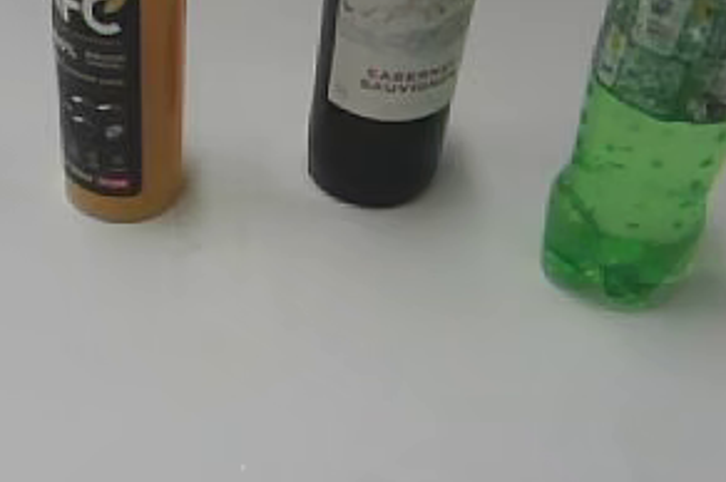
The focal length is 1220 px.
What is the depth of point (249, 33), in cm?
64.8
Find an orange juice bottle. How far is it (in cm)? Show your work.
Location: (113, 48)
Edge pixels: (50, 4), (185, 4)
Size in pixels = 185 - 50 = 135 px
Actual size ~ 5.2 cm
Depth = focal length * actual size / size in pixels = 1220 * 5.2 / 135 = 47.0 cm
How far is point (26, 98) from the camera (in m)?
0.594
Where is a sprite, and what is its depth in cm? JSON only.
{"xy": [682, 58], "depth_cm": 41.4}
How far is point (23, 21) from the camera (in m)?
0.641
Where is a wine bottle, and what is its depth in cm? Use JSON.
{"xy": [406, 21], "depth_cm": 47.2}
